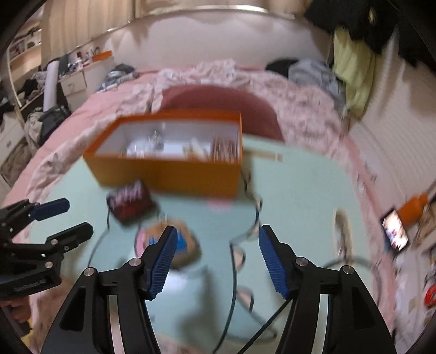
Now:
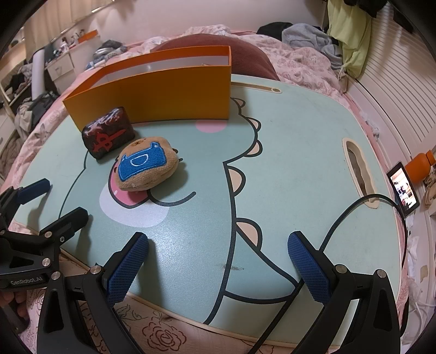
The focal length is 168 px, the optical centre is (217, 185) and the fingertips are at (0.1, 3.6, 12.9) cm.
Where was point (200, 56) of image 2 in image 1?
[212, 124]
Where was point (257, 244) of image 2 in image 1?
[250, 305]
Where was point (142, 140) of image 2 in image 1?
[165, 223]
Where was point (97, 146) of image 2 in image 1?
[121, 215]
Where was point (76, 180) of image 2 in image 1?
[102, 238]
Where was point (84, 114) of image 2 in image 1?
[103, 174]
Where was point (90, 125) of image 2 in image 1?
[115, 196]
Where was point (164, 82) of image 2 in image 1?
[182, 169]
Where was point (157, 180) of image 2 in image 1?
[179, 261]
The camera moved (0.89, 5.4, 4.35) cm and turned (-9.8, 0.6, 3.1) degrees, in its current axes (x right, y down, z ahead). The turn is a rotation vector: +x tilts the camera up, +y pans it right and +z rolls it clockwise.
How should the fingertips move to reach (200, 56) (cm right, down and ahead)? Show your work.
Match in image 1: (212, 124)
Lens distortion: too large to triangulate
Depth ≈ 21.0 cm
Right of the camera ≈ -2.8 cm
Down from the camera ≈ -20.6 cm
Offset = (right, down, depth) − fingertips = (-2.8, -20.6, 21.0) − (0.1, 3.6, 12.9) = (-2.9, -24.2, 8.1) cm
Between the fingers? no
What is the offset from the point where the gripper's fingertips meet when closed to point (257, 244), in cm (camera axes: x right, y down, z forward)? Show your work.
Match in image 1: (250, 305)
Lens distortion: too large to triangulate
Depth ≈ 11.1 cm
Right of the camera ≈ 2.8 cm
Down from the camera ≈ 4.2 cm
Offset = (right, down, depth) − fingertips = (2.8, 4.2, 11.1) − (0.1, 3.6, 12.9) = (2.7, 0.6, -1.8) cm
Between the fingers? maybe
